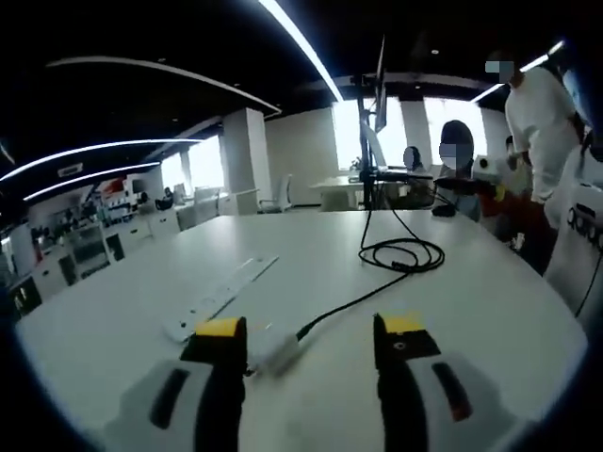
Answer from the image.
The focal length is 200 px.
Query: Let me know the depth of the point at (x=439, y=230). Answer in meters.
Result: 0.462 m
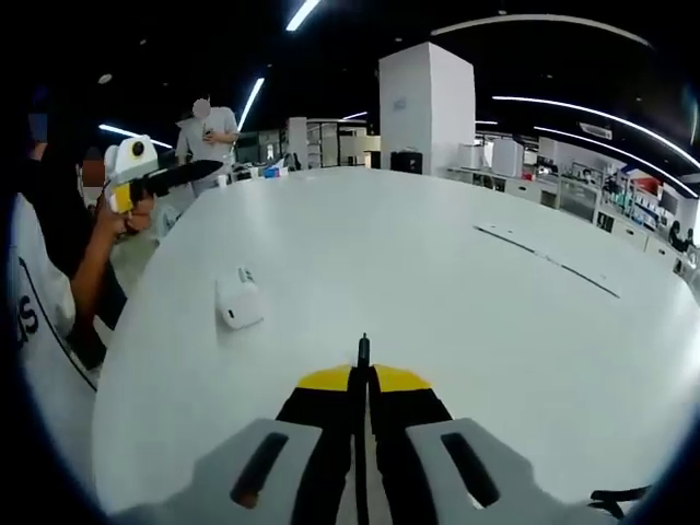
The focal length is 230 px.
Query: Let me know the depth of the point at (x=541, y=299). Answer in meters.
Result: 0.195 m
